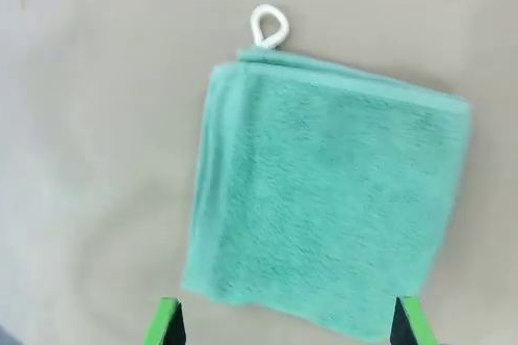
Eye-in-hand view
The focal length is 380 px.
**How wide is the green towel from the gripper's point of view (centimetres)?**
17.9 centimetres.

